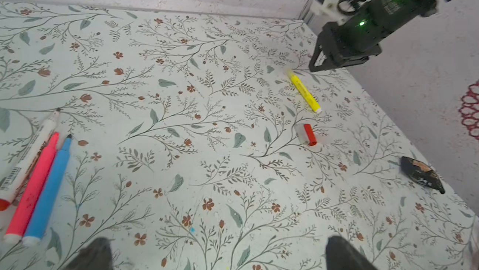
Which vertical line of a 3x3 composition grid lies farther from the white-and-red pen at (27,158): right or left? Right.
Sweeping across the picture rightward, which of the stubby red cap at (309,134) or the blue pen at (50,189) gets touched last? The stubby red cap.
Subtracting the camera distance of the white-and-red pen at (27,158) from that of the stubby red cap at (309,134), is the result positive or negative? Positive.
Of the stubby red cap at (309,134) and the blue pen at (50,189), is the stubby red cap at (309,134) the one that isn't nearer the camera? Yes.
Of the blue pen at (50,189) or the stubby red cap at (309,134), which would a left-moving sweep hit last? The blue pen.
